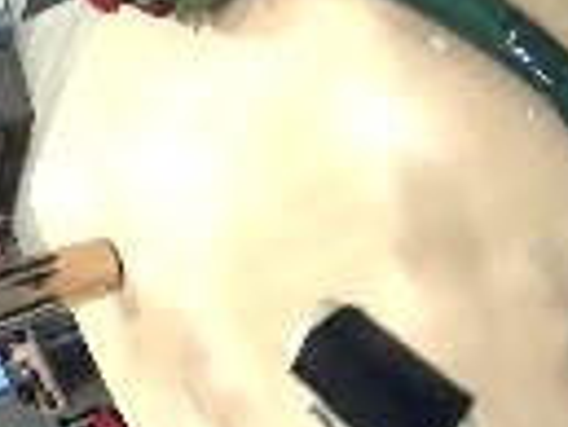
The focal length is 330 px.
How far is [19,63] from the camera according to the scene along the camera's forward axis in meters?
2.247

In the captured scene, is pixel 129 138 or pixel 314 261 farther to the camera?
pixel 129 138

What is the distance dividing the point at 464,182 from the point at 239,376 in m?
0.341

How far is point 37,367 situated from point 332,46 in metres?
1.684

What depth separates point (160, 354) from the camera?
500 millimetres

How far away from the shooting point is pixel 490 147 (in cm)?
21.5

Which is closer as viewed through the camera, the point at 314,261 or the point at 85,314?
the point at 314,261

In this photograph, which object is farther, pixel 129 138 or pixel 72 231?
pixel 72 231

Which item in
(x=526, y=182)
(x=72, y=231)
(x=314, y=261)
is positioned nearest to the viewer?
(x=526, y=182)

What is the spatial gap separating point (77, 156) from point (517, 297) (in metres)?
0.658

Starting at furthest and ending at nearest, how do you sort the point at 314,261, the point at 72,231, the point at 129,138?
the point at 72,231 > the point at 129,138 > the point at 314,261

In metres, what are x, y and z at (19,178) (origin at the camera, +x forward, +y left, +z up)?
(2.668, 2.545, 0.436)

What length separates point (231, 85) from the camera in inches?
12.90

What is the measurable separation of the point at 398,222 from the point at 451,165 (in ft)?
0.195

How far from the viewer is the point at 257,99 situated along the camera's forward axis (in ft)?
1.029

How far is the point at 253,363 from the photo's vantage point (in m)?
0.378

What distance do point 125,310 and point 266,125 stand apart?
0.434 meters

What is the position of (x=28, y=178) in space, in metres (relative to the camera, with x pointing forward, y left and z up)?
(2.500, 2.272, 0.397)

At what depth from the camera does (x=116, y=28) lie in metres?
0.414

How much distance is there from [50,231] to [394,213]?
2.544 ft

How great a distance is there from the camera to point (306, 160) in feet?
0.975

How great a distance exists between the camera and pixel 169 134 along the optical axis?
390mm

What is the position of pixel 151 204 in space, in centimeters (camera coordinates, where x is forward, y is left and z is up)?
(43.4, 17.8, 1.5)
